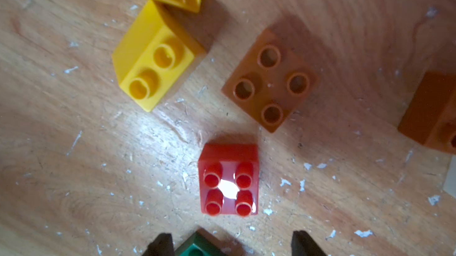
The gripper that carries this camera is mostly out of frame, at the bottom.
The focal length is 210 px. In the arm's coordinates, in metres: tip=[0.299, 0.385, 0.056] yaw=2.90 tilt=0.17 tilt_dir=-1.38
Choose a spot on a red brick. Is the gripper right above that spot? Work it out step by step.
Red brick: at (228, 180)
Where the gripper would land: (235, 215)
Offset right in the picture ≈ -0.004 m
Offset up in the picture ≈ 0.017 m
Picture right, in the arm's axes = (cos(yaw), sin(yaw)) = (cos(2.90), sin(2.90)) = (-0.971, 0.239)
Picture up, in the arm's axes = (-sin(yaw), cos(yaw)) = (-0.239, -0.971)
Move = offset right * picture right + offset up * picture up = -0.004 * (-0.971, 0.239) + 0.017 * (-0.239, -0.971) = (0.000, -0.017) m
New position = tip + move = (0.299, 0.385) + (0.000, -0.017) = (0.299, 0.368) m
Distance to move = sqrt(0.000^2 + (-0.017)^2) = 0.017 m
Lined up (within 0.02 m)? 0.017 < 0.02, so yes
